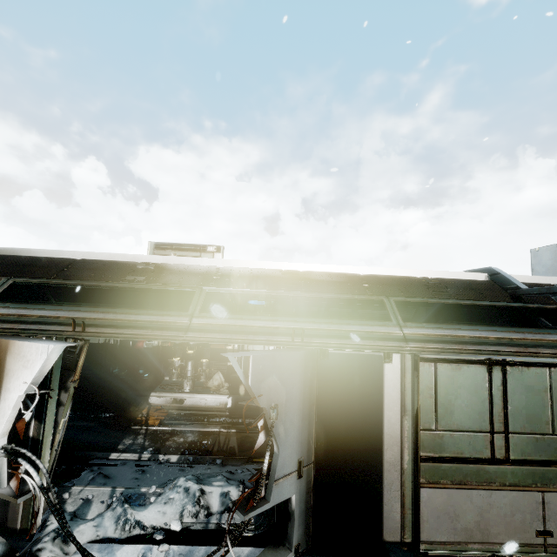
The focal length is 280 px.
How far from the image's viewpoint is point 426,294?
6559 millimetres

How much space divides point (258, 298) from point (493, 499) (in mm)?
7409

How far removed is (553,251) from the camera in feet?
42.7

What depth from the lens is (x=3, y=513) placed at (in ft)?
12.8

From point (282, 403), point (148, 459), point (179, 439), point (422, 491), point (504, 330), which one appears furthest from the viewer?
point (179, 439)

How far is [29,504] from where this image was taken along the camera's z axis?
390cm

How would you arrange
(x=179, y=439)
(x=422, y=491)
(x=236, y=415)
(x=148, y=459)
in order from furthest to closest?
(x=236, y=415) > (x=179, y=439) > (x=148, y=459) > (x=422, y=491)

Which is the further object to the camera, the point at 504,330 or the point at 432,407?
the point at 504,330

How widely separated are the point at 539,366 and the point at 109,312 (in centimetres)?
689

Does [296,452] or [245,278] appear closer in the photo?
[296,452]

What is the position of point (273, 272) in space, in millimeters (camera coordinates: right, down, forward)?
(-121, -143, 7023)

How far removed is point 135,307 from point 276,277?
7.21m

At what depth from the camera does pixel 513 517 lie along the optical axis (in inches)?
157

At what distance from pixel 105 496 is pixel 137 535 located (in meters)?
1.19

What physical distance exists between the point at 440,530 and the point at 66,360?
6043 mm

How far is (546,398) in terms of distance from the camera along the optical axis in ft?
13.7

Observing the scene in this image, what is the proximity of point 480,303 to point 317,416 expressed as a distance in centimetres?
396

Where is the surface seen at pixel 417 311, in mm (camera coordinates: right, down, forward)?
(5522, 1298, 11078)

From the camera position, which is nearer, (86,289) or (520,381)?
(520,381)

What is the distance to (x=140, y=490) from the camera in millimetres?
4891

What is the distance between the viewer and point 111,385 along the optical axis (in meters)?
10.9

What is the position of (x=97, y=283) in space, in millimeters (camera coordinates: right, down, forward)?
(-3422, 91, 5277)

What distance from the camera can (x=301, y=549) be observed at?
379 centimetres
